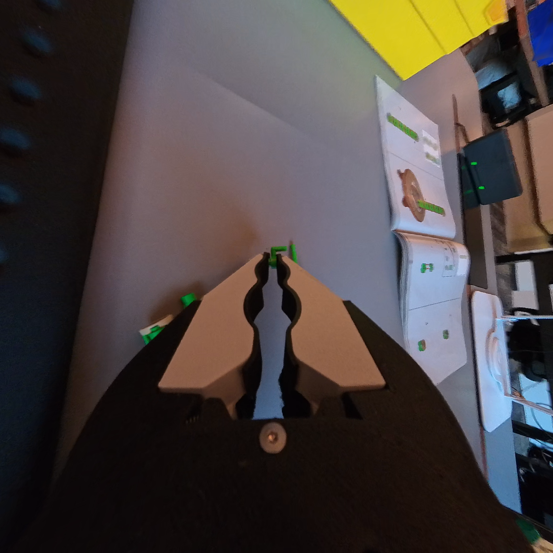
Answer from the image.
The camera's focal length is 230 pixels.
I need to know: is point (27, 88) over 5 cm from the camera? Yep.
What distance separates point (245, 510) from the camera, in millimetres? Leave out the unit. 41
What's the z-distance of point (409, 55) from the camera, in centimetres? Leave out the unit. 29.1
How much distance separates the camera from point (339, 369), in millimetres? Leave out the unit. 69
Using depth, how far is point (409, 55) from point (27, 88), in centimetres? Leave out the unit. 38.9
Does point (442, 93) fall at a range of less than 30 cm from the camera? Nope.
